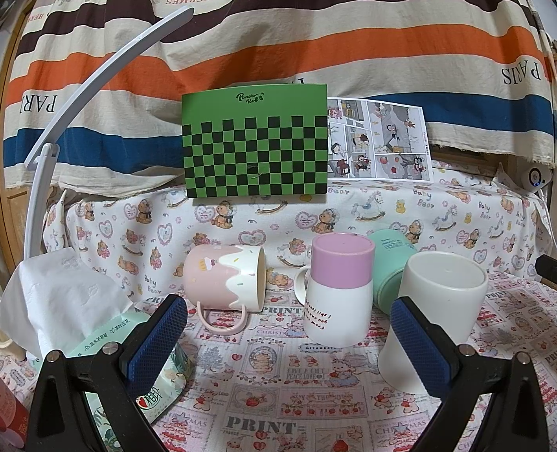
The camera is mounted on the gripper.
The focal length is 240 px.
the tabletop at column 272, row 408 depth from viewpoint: 16 cm
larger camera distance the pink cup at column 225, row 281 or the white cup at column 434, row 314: the pink cup
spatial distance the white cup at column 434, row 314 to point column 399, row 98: 42 cm
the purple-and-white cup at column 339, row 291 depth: 21 cm
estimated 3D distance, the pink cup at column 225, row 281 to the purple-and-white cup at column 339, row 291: 12 cm
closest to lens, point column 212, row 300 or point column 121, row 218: point column 212, row 300
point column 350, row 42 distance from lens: 33 cm
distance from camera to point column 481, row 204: 29 cm
